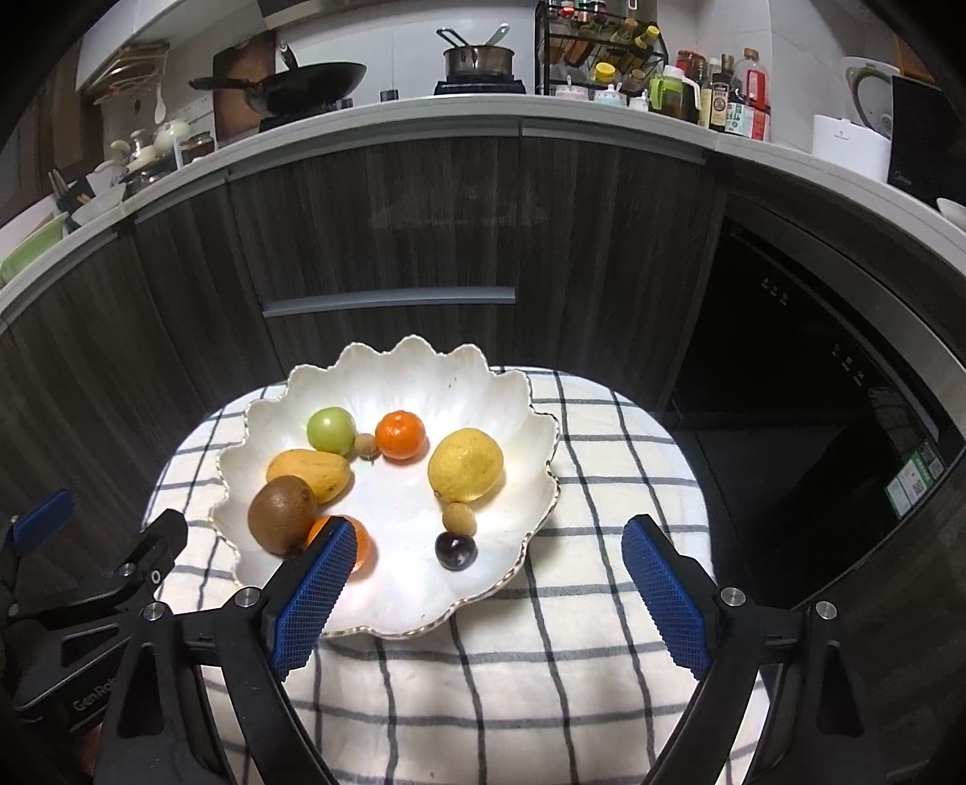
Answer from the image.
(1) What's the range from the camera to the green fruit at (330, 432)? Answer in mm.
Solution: 314 millimeters or so.
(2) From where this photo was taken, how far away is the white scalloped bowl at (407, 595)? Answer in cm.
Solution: Close to 24.4 centimeters.
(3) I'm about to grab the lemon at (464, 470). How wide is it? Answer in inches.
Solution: Something like 2.1 inches.
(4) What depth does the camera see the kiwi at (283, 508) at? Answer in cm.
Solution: That's 23.2 centimeters.
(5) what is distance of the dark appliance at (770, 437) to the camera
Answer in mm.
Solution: Depth: 487 millimeters.
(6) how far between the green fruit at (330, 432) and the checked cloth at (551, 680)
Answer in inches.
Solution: Looks like 10.7 inches.
